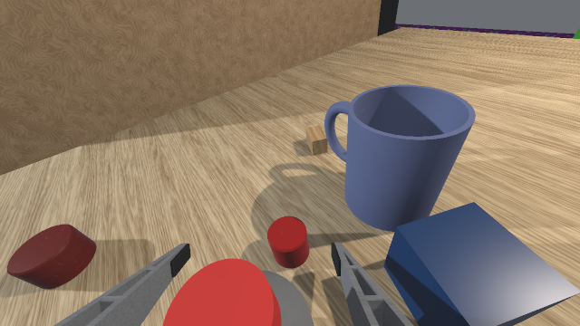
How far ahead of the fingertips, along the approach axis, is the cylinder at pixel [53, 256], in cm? approx. 1.5 centimeters
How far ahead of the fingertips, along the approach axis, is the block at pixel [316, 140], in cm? approx. 11.2 centimeters
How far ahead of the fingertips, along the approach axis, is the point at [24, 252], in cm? approx. 2.1 centimeters
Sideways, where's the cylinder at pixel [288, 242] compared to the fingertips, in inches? right 0.7 inches
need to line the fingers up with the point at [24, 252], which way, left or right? left
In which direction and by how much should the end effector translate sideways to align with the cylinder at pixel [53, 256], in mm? left 159 millimeters
